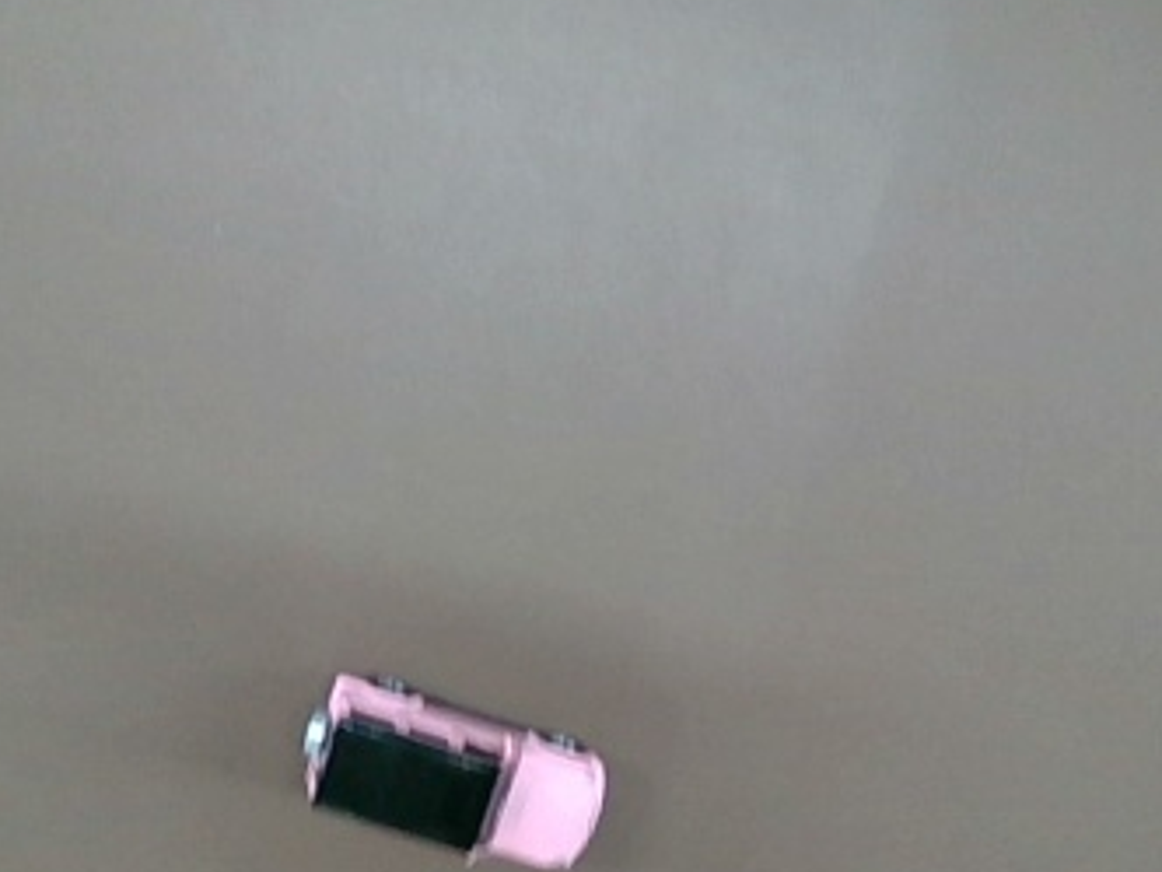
(1) Set the gripper width for the toy car at (400, 761): how wide is it?
A) 5.6 cm B) 3.2 cm C) 9.8 cm D) 1.8 cm
Solution: A
(2) Length of the toy car at (400, 761) (longest side)?
A) 18.3 cm B) 25.8 cm C) 36.2 cm D) 13.1 cm
Solution: D
(3) How far is the toy car at (400, 761) from where the picture was taken?
A) 37.8 cm B) 25.7 cm C) 81.9 cm D) 55.6 cm
Solution: D
